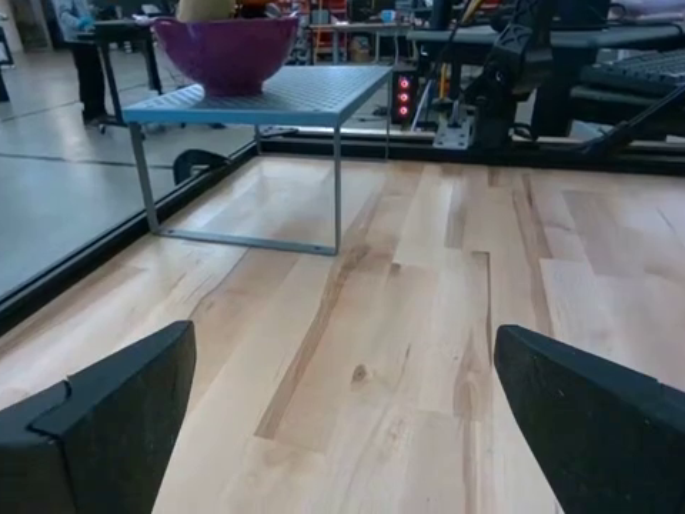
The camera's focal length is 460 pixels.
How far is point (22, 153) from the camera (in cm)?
293.3
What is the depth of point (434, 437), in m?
0.340
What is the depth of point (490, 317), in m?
0.455
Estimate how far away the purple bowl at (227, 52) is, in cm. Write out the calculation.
True size ≈ 14.0 cm
Edge pixels: (169, 59), (286, 56)
Size in the image = √((286 - 169)² + (59 - 56)²) = 117 px
Distance = focal length × true size / size in the image = 460 × 14.0 / 117 = 55.0 cm
